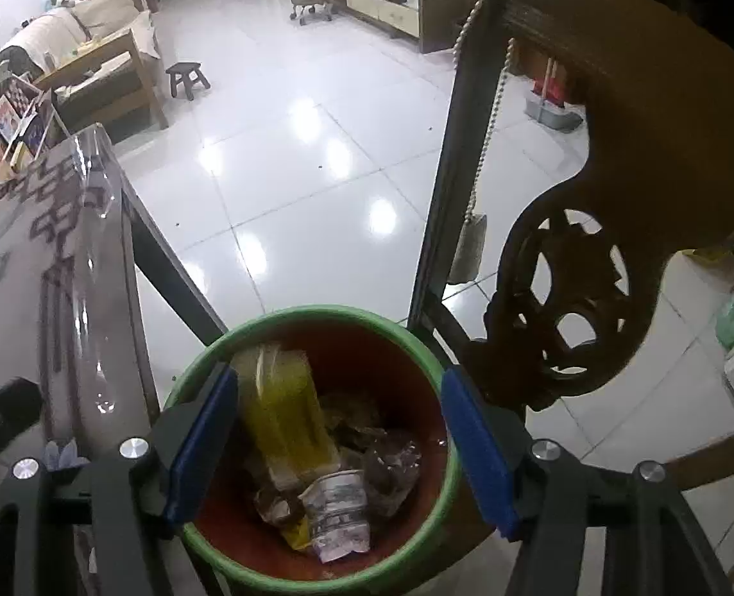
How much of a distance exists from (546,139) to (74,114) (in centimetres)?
235.9

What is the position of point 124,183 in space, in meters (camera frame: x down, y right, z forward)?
(-0.140, -0.303, 0.411)

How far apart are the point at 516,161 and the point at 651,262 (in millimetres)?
1396

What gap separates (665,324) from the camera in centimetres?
103.3

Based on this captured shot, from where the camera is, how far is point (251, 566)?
0.784 ft

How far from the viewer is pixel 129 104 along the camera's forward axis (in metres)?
1.613

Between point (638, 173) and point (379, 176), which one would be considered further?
point (379, 176)

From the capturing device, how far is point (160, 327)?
3.656 feet

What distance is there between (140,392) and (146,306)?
3.450 feet

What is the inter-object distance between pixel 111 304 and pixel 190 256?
3.515ft

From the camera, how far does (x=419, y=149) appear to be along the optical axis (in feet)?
4.954

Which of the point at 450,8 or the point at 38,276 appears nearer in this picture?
the point at 38,276

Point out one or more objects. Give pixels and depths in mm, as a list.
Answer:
- carved wooden chair (627, 150): 209 mm
- yellow box (284, 419): 330 mm
- crumpled paper cup (339, 509): 319 mm

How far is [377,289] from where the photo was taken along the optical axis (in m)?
1.167

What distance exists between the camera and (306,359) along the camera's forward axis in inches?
14.84

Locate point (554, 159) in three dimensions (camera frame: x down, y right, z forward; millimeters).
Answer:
(-566, 801, 1453)

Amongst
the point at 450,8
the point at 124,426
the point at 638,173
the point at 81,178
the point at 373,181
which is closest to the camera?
the point at 638,173

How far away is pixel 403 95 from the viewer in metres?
1.758
